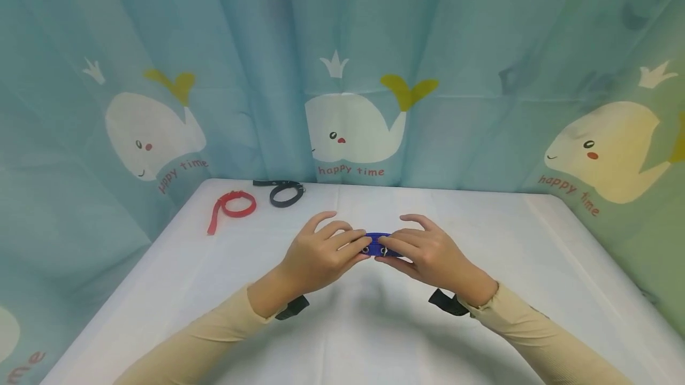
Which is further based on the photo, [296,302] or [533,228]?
[533,228]

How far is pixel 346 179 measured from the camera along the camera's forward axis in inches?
28.14

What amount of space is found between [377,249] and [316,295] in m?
0.21

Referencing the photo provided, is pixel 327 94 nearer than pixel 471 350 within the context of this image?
No

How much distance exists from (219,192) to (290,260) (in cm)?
45.0

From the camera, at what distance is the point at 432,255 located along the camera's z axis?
0.29 m

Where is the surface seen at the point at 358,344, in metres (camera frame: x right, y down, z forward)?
(0.024, 0.271, 0.403)

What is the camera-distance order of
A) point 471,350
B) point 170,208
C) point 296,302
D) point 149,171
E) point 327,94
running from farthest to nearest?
point 170,208 → point 149,171 → point 327,94 → point 471,350 → point 296,302

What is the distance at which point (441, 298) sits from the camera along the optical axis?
14.17 inches

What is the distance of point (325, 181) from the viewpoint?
70.7 centimetres

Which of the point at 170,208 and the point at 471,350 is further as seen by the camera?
the point at 170,208

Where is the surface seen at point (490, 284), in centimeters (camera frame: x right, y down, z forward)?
(17.9, 12.6, 30.7)

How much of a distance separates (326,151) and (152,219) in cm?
42.4

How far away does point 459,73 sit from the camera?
469mm

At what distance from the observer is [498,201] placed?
0.66 metres

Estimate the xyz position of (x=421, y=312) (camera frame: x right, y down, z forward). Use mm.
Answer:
(138, 236, 442)

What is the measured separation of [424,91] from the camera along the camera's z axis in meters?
0.50

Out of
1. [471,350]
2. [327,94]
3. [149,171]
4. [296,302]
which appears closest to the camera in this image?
[296,302]

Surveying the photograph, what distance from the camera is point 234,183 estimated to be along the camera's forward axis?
69.0 cm

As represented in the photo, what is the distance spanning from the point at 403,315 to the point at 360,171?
15.31 inches

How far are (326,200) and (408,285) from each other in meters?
0.30

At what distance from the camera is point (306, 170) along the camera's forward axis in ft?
2.21

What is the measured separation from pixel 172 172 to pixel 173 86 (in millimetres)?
253
